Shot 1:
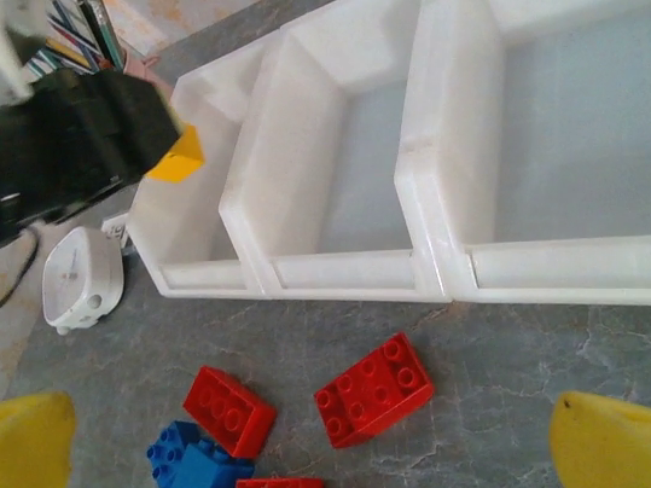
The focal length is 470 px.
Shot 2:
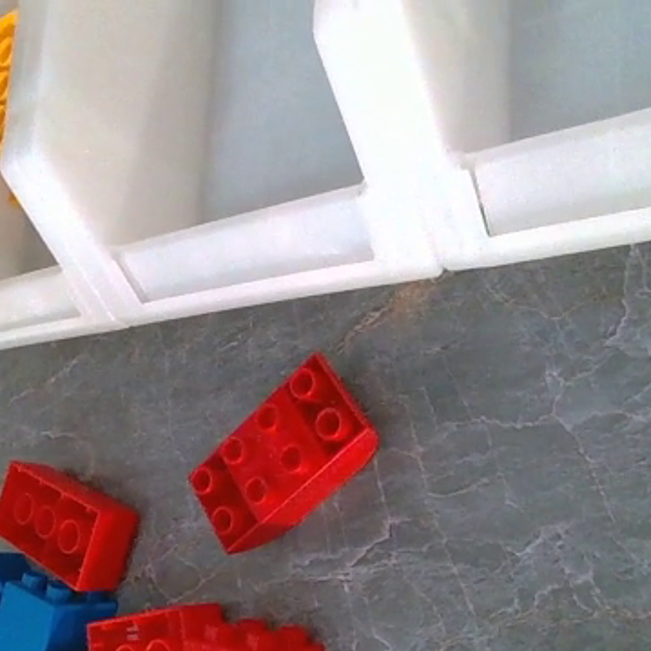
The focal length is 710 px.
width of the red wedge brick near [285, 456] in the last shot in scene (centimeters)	4
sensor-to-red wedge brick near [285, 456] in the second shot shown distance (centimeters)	22
